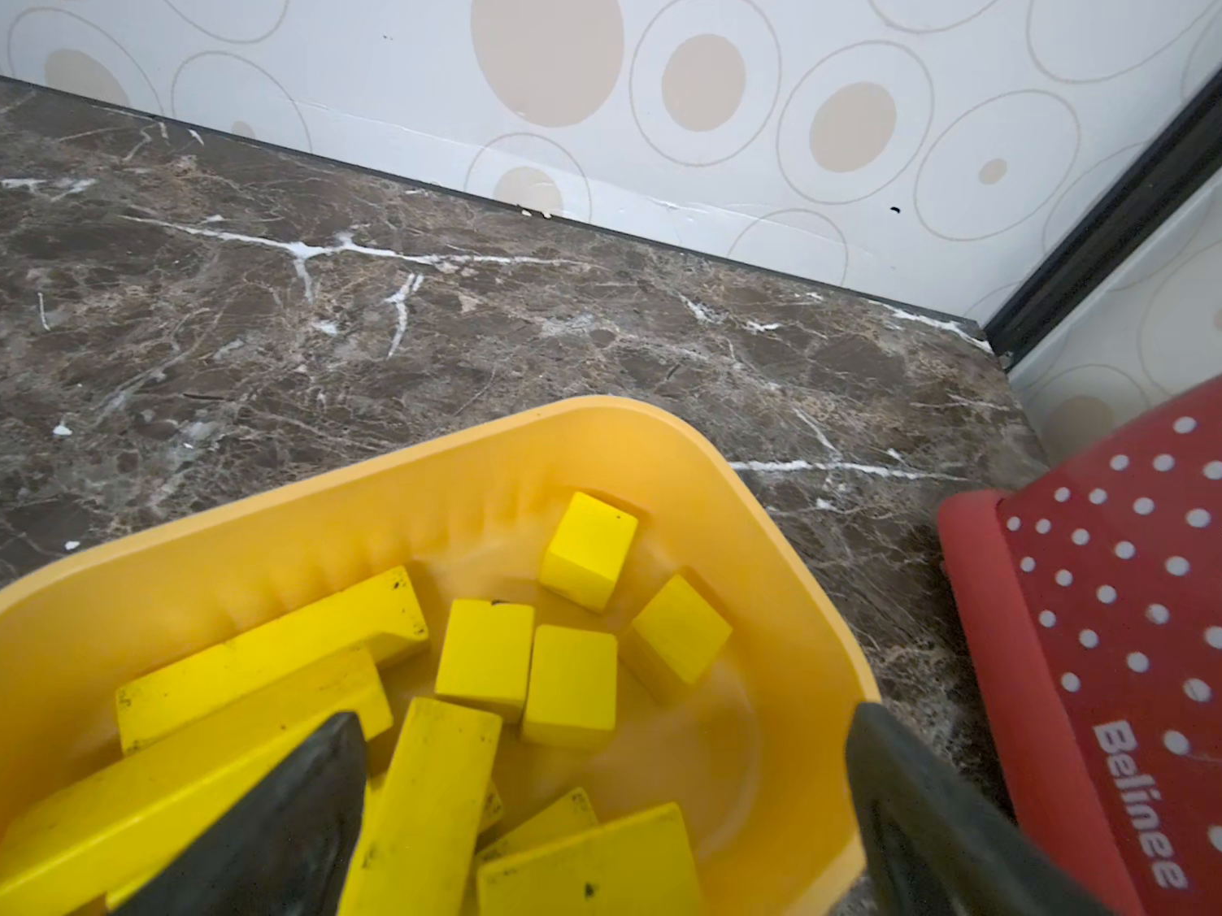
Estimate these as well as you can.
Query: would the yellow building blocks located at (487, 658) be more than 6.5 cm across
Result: no
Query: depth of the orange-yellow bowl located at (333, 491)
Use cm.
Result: The orange-yellow bowl located at (333, 491) has a depth from the camera of 18.1 cm.
